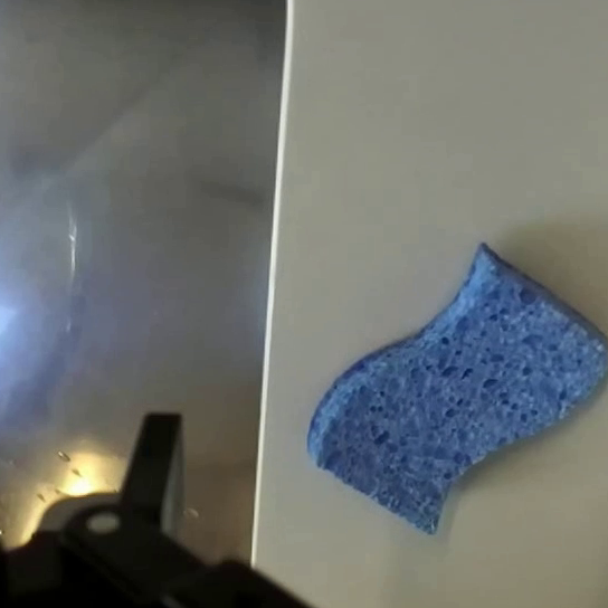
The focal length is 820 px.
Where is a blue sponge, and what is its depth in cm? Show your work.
Pixel: (466, 388)
Edge pixels: (355, 487), (558, 299)
Apparent size = √((558 − 355)² + (487 − 299)²) = 277 px
Actual size ≈ 10.8 cm
Distance = focal length × actual size ÷ apparent size = 820 × 10.8 ÷ 277 = 32.0 cm
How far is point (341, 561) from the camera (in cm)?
37.7
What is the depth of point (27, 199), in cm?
48.5
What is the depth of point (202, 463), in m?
0.559
